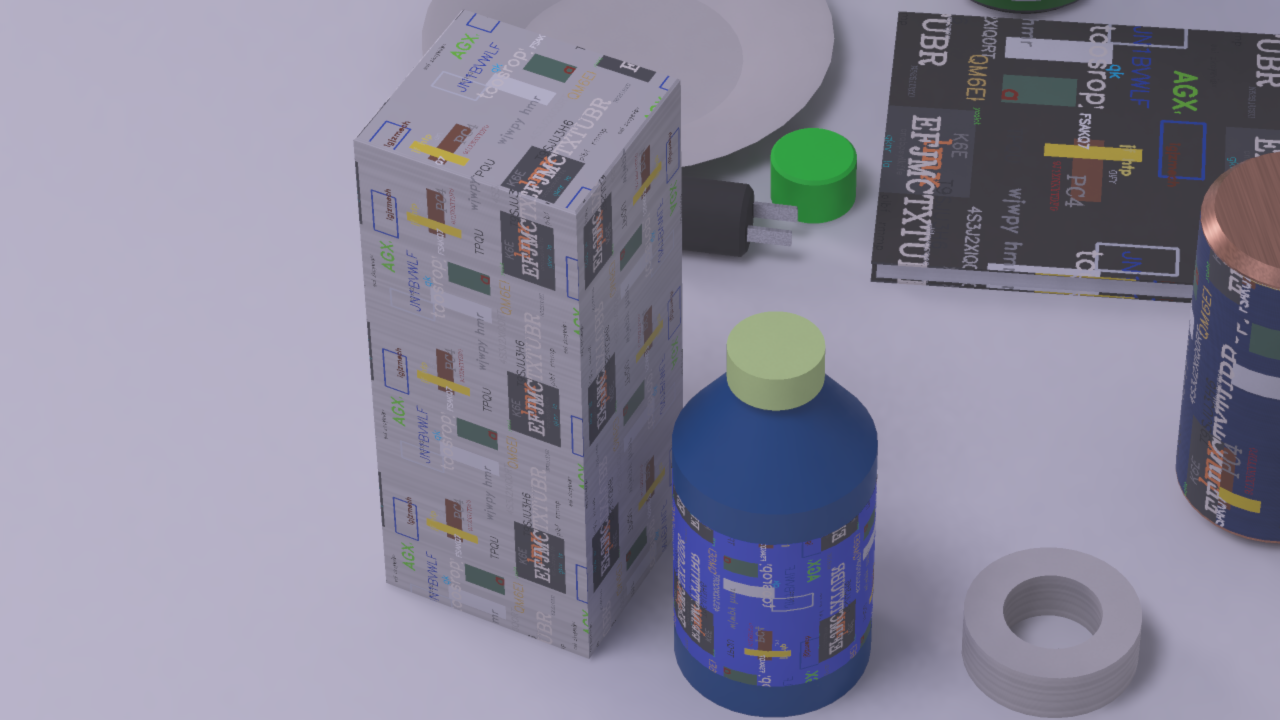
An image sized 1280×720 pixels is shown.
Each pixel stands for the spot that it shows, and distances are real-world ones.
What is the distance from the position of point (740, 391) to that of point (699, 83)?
309mm

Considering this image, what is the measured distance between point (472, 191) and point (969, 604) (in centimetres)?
23.0

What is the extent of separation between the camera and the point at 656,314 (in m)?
1.420

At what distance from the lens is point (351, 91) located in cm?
167.0

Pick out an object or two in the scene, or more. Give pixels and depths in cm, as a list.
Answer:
- bottle (773,526): 138.6 cm
- cylinder (814,174): 160.3 cm

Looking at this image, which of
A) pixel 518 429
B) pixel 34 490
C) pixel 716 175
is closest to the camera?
pixel 518 429

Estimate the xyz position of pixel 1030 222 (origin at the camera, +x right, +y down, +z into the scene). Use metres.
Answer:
(0.138, -0.049, 1.600)

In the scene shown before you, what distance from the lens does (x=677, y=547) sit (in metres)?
1.425

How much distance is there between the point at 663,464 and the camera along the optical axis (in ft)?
4.828

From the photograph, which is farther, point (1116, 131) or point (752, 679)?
point (1116, 131)

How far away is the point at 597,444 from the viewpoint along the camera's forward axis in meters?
1.409

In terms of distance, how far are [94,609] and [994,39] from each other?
1.354ft

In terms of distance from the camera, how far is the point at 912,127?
1.637 meters

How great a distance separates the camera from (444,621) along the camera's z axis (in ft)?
4.854

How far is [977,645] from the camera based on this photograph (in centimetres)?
144.4

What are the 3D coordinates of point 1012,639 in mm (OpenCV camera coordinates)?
(119, 89, 1445)

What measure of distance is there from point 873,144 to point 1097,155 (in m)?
0.082

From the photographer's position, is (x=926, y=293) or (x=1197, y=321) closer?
(x=1197, y=321)
